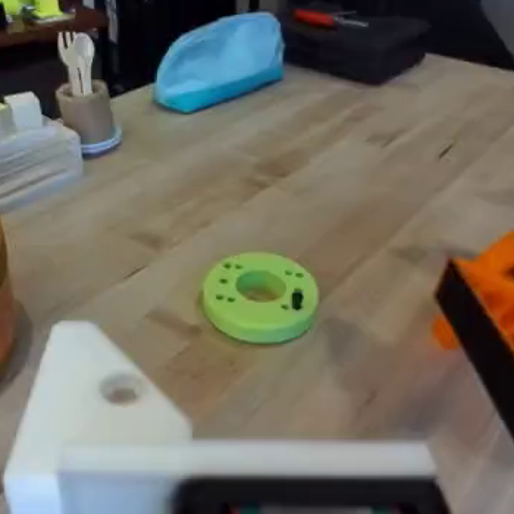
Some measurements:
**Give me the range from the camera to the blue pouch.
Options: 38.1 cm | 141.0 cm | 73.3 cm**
73.3 cm

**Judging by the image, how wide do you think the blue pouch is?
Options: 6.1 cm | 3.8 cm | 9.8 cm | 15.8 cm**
9.8 cm

